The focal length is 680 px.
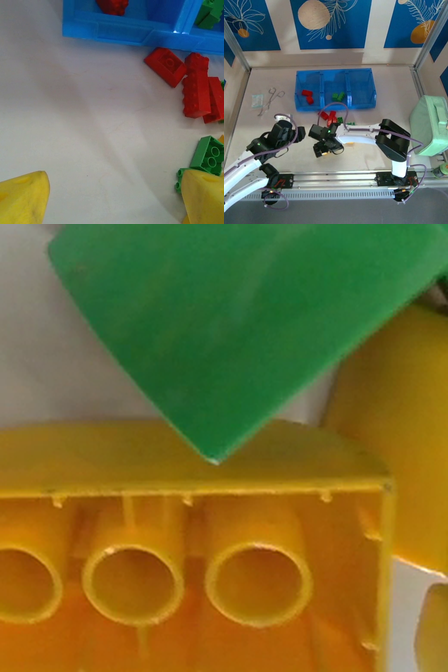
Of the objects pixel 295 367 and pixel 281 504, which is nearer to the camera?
pixel 295 367

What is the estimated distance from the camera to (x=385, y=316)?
2.52 inches

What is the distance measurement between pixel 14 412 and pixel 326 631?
5.4cm

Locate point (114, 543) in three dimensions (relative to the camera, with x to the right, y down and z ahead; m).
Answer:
(-0.014, 0.012, 0.085)

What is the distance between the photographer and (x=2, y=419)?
102 mm

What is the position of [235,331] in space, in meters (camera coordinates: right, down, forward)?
(0.001, -0.011, 0.066)

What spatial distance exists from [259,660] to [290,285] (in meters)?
0.053

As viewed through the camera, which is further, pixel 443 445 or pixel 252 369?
pixel 443 445

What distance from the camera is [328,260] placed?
0.063m

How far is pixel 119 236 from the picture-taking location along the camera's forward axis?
0.071 meters

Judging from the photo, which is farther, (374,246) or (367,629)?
(367,629)

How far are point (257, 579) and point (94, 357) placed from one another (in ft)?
0.126

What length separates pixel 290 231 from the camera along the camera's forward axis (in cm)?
6.3

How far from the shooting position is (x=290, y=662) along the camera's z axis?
95 millimetres

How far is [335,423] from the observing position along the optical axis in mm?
101

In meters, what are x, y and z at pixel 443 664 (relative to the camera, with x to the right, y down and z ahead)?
(0.028, 0.028, 0.098)

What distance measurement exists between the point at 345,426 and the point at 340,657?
3.1cm

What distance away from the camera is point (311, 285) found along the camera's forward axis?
64mm

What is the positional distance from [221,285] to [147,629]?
53 mm

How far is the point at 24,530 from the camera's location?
0.084m

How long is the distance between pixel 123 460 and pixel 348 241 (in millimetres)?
41
